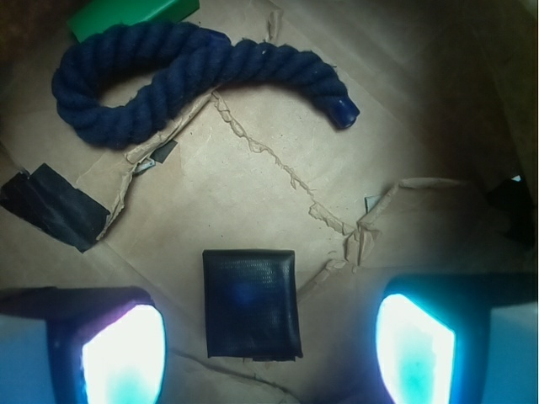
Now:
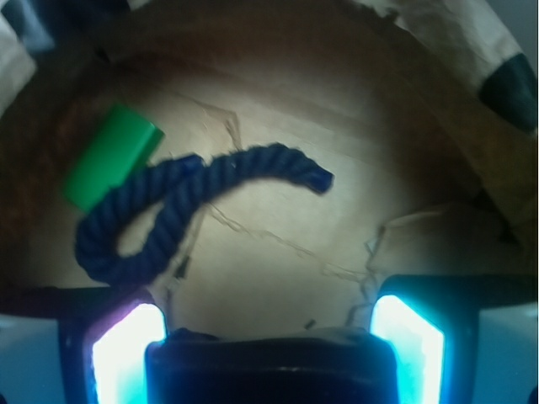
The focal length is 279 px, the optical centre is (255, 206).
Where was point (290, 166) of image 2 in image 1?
[321, 80]
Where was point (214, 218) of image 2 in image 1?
[217, 111]
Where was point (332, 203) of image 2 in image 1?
[346, 143]
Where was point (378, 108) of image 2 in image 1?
[428, 63]
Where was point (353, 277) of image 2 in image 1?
[340, 227]
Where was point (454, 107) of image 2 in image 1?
[513, 63]
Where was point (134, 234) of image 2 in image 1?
[125, 92]
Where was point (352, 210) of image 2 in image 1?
[364, 159]
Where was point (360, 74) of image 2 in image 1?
[424, 20]
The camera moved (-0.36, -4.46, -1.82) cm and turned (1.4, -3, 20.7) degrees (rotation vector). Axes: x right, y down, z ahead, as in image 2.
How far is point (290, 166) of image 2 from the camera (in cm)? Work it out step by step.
Match in image 1: (321, 80)
Lens distortion: small
With the camera's turn undone = (321, 80) rotated by (-1.4, 3, -20.7) degrees = (288, 69)
Shift in y = 69 - 166 = -97 px
Pixels from centre = 69 - 206 = -137 px
Depth = (focal length * move down - pixels from centre * move ahead) / shift = (279 * (-4.46) - (-137) * (-1.82)) / (-97) = (-1244.34 - 249.34) / (-97) = -1493.68 / (-97) = 15.4 cm
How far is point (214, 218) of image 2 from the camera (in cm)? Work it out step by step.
Match in image 1: (217, 111)
Lens distortion: small
With the camera's turn undone = (217, 111) rotated by (-1.4, 3, -20.7) degrees = (202, 136)
Shift in y = 136 - 218 = -82 px
Pixels from centre = 136 - 206 = -70 px
Depth = (focal length * move down - pixels from centre * move ahead) / shift = (279 * (-4.46) - (-70) * (-1.82)) / (-82) = (-1244.34 - 127.4) / (-82) = -1371.74 / (-82) = 16.7 cm
